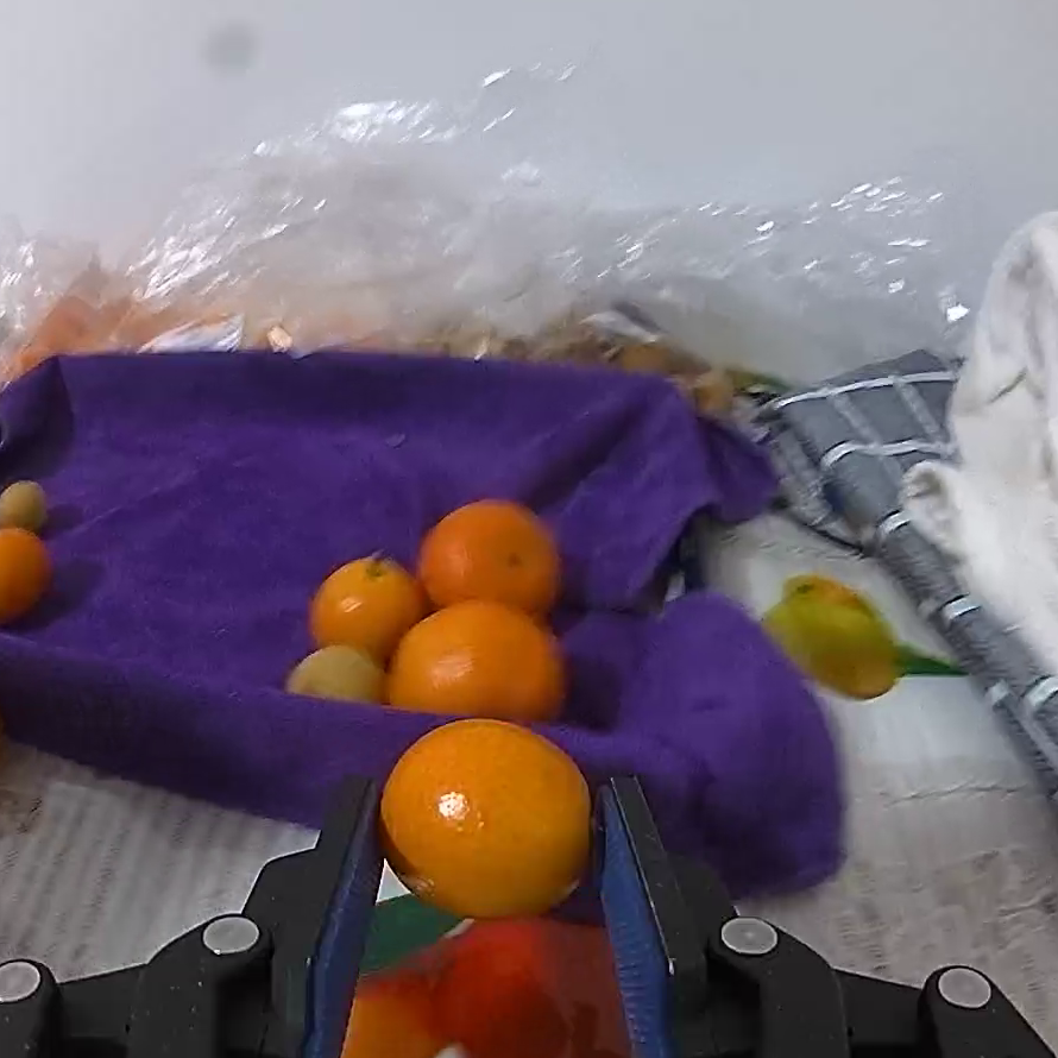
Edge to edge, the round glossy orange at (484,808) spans 3.2 centimeters.
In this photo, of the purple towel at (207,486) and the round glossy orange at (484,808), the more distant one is the purple towel.
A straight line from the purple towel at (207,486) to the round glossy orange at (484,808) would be 23.2 centimeters long.
